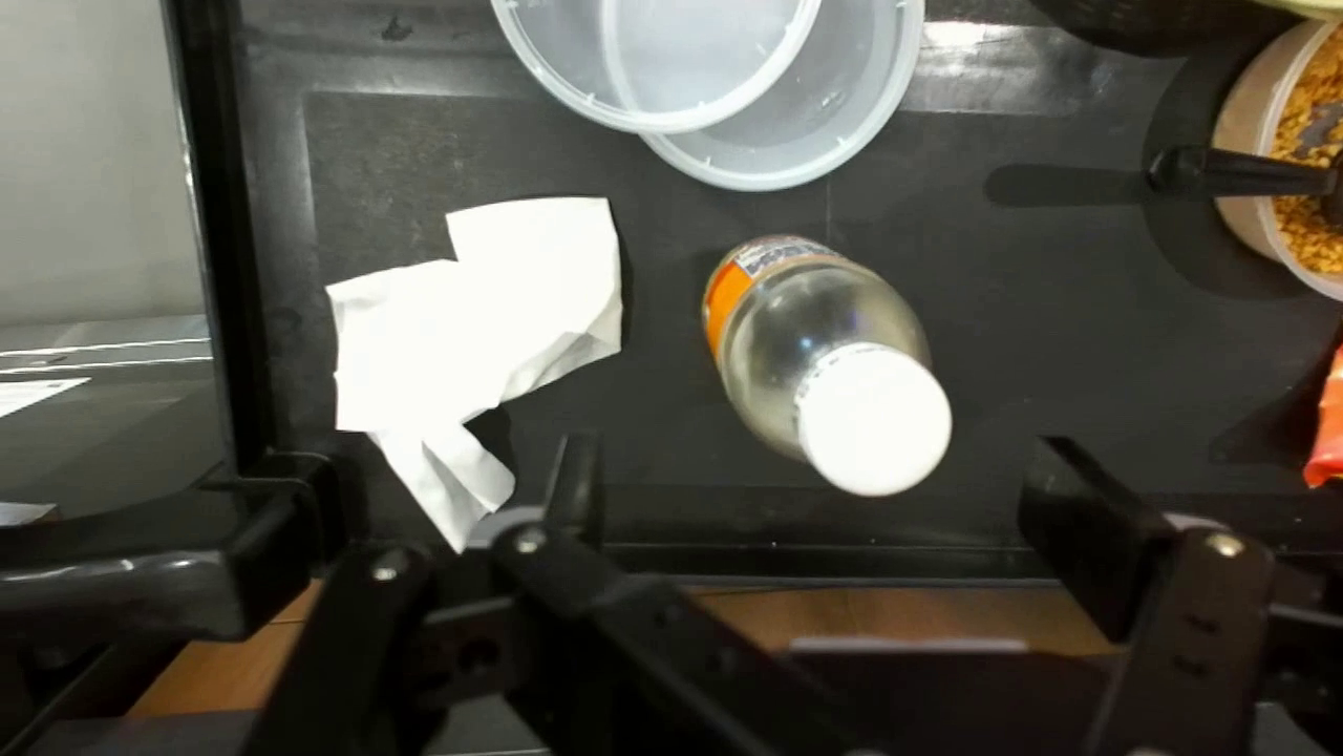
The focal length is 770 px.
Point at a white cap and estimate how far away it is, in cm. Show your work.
Position in the image: (874, 407)
Endpoints: (813, 371), (932, 469)
Size in the image = √((932 - 813)² + (469 - 371)²) = 154 px
Real size ≈ 3.5 cm
Distance from the camera = focal length · real size / size in the image = 770 · 3.5 / 154 = 17.5 cm
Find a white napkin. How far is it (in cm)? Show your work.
Position in the image: (468, 329)
Endpoints: (372, 439), (608, 208)
Size in the image = √((608 - 372)² + (439 - 208)²) = 330 px
Real size ≈ 13.7 cm
Distance from the camera = focal length · real size / size in the image = 770 · 13.7 / 330 = 32.0 cm
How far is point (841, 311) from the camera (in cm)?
20.3
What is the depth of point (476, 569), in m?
0.114
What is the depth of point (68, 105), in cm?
106.5
